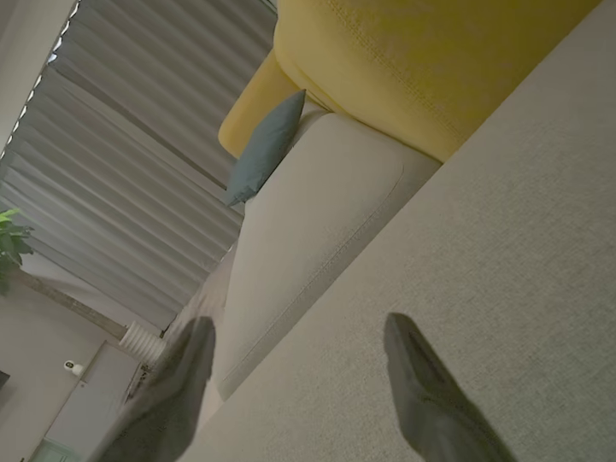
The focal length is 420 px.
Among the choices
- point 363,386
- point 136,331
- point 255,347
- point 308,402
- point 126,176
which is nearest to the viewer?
point 363,386

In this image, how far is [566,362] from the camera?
19.0cm

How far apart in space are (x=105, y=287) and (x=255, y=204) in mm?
3319

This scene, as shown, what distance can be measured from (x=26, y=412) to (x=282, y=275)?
2.868 meters

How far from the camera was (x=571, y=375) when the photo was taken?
184 millimetres

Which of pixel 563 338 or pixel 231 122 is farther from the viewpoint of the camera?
pixel 231 122

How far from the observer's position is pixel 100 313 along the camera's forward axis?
3.579 meters

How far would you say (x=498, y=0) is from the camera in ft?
1.668

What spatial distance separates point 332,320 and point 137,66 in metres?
3.863

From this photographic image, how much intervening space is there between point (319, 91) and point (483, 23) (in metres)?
1.243

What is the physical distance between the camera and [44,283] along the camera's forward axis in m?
3.519

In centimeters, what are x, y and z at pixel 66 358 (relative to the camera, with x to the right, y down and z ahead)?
(-194.9, 101.4, 318.8)

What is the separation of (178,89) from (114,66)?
0.542m

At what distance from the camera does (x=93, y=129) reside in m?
3.774

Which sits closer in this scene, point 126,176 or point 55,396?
point 55,396

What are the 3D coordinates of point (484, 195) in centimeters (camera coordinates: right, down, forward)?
(13.5, -2.7, 33.5)

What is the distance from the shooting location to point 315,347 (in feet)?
1.299

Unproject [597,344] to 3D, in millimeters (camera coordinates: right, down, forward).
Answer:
(130, 51, 185)

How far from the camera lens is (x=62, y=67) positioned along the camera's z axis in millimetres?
3641

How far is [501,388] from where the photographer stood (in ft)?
0.674

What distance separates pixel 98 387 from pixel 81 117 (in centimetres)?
233.8

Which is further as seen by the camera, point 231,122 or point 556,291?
point 231,122

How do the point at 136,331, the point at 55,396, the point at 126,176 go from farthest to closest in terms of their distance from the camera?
the point at 126,176
the point at 136,331
the point at 55,396
